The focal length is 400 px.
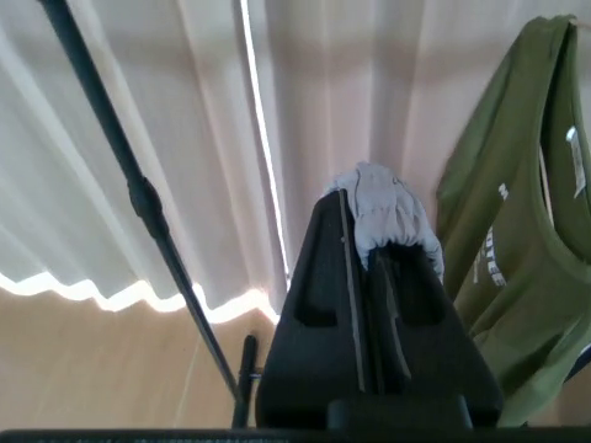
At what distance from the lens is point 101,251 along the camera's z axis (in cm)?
105.4

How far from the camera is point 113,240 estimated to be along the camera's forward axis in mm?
1002

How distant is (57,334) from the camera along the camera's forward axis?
4.107 feet

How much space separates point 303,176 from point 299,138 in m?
0.08

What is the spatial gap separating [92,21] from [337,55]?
33.2 cm

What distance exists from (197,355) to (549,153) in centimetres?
106.5

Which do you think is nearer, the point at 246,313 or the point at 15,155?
the point at 15,155

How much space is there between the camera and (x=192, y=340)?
1.19 m

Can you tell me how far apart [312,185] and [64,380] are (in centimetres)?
95.5

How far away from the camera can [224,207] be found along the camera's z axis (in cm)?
81.9

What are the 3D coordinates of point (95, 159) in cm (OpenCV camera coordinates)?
(-37.5, -11.8, 77.6)

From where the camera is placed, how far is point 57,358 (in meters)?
1.21

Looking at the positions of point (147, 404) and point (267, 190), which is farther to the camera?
point (147, 404)

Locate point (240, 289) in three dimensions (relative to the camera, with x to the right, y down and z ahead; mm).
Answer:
(-141, 178, 1058)

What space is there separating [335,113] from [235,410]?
0.80 meters

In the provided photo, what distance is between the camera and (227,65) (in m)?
0.56

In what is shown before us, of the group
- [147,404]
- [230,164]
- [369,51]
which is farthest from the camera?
[147,404]

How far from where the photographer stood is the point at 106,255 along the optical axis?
1061 mm

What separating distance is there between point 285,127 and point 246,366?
0.70m

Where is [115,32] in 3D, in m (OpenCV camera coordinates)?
(-0.247, -0.260, 0.562)

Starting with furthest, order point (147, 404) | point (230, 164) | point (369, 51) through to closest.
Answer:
point (147, 404), point (230, 164), point (369, 51)

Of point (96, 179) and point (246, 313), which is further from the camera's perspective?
point (246, 313)

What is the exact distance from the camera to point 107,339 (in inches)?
48.23
